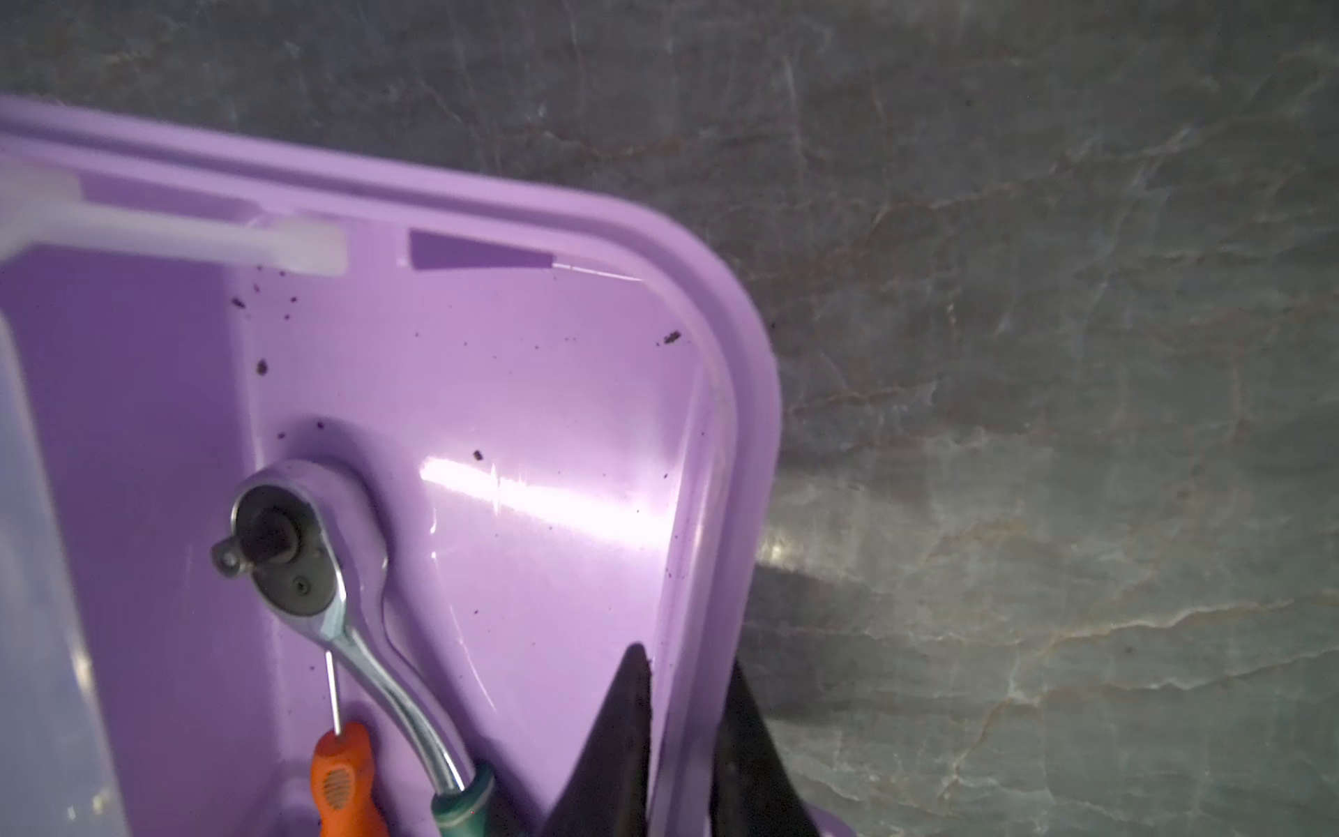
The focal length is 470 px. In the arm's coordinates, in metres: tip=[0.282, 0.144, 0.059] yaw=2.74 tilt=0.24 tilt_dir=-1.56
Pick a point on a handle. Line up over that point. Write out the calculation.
Handle: at (341, 759)
Going straight down, the gripper lands at: (673, 676)
Gap right in the picture ≈ -0.119 m
Gap up in the picture ≈ -0.078 m
Picture right, in the arm's axes = (cos(yaw), sin(yaw)) = (cos(2.74), sin(2.74)) = (-0.920, 0.391)
Picture up, in the arm's axes = (-sin(yaw), cos(yaw)) = (-0.391, -0.920)
Move = gap right × picture right + gap up × picture up = -0.119 × (-0.920, 0.391) + (-0.078) × (-0.391, -0.920) = (0.140, 0.025) m
New position = tip + move = (0.282, 0.144) + (0.140, 0.025) = (0.422, 0.169) m
Distance to move = √(0.140² + 0.025²) = 0.142 m
Already lined up (within 0.02 m)? 0.142 ≥ 0.02, so no
